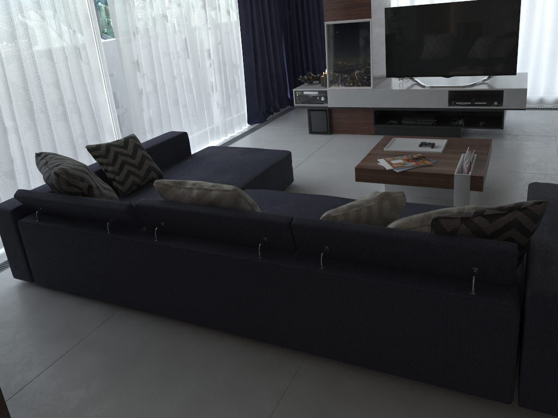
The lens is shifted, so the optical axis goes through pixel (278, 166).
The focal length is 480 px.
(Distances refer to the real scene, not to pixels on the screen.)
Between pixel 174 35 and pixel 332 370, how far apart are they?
144 inches

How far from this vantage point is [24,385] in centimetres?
204

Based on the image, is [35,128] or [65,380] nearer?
[65,380]

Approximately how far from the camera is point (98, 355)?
86.0 inches

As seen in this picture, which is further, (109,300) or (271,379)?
(109,300)

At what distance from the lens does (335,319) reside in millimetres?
1896

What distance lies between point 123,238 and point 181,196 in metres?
0.37

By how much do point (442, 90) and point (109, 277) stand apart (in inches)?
139

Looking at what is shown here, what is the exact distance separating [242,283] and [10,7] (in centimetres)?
253

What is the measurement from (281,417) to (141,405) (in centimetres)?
56

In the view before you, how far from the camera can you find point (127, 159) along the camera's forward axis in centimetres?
324

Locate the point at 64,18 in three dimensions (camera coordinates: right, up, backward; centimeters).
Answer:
(-162, 111, -362)

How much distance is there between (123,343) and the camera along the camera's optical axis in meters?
2.25

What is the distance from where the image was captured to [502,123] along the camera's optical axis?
14.8 feet

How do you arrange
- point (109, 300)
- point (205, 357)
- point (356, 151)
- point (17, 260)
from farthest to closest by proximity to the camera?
1. point (356, 151)
2. point (17, 260)
3. point (109, 300)
4. point (205, 357)

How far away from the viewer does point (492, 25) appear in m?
4.46

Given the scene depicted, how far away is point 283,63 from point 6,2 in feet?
13.4

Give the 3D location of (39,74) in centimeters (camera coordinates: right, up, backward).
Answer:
(-172, 66, -346)

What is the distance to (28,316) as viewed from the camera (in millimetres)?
2532

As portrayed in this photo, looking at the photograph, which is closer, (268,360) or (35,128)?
(268,360)

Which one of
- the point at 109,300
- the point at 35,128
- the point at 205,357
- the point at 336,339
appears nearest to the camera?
the point at 336,339

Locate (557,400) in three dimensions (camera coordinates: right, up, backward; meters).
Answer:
(0.92, -0.78, -1.60)

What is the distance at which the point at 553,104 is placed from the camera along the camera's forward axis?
564 cm
